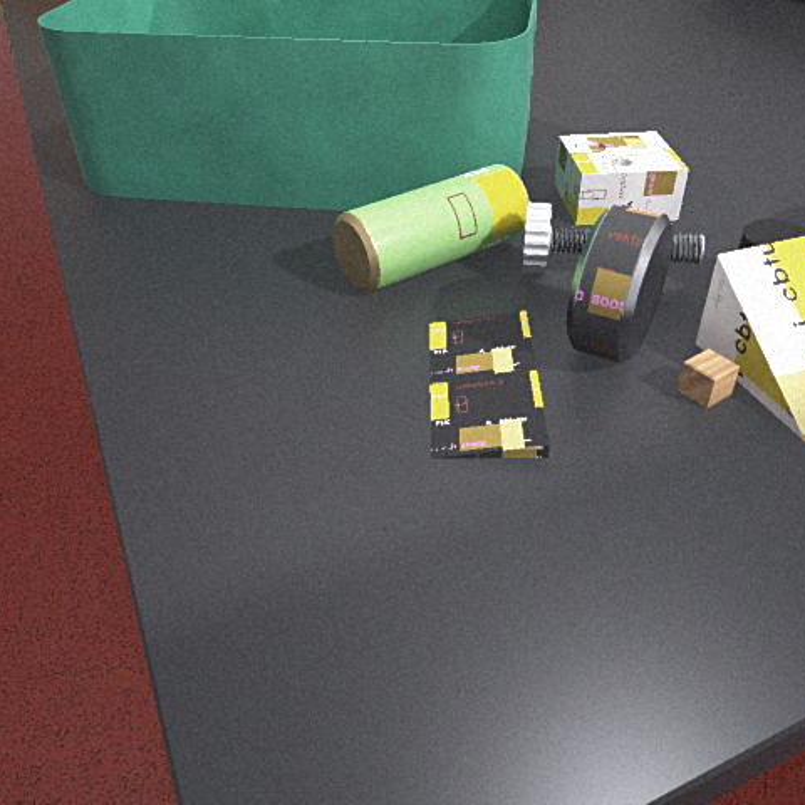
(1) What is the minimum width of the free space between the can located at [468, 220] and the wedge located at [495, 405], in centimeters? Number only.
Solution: 4.1
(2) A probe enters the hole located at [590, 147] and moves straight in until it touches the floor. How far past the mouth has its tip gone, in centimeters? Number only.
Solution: 0.3
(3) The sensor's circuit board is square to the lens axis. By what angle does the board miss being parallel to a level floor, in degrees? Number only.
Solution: 51
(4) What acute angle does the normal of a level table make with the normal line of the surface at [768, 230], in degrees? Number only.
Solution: 0
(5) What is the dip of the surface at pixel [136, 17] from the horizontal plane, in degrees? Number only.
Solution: 90
